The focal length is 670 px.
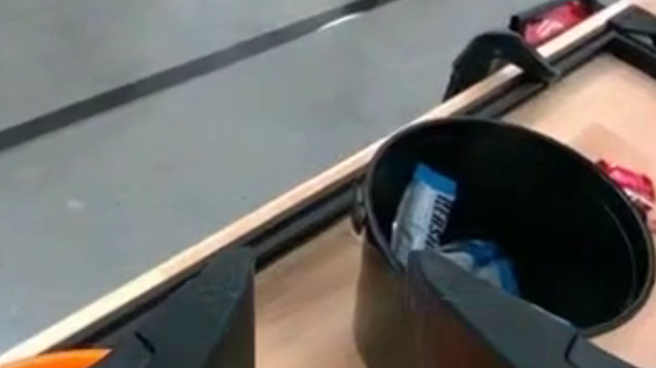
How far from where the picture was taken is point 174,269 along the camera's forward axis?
40.2 cm

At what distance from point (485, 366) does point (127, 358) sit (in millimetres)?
40

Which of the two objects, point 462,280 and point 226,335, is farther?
point 462,280

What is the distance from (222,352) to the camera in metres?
0.07

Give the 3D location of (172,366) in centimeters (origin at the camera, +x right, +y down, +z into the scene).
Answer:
(-1.6, 1.8, 6.6)

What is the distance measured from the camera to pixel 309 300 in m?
0.42

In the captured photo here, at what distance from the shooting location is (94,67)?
6.073 feet

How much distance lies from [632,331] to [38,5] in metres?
2.03

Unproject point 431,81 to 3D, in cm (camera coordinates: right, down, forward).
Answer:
(30.9, -31.3, 206.1)

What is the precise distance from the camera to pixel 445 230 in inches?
17.18

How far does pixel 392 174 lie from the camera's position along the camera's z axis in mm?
384

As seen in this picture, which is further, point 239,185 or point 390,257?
point 239,185

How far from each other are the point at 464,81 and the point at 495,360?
0.62m

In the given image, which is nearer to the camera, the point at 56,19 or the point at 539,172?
the point at 539,172

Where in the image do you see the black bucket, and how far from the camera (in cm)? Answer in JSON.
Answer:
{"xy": [512, 249], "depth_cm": 43.7}

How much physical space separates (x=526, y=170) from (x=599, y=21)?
381mm

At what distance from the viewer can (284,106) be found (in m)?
1.86

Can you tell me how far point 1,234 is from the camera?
139.9 centimetres
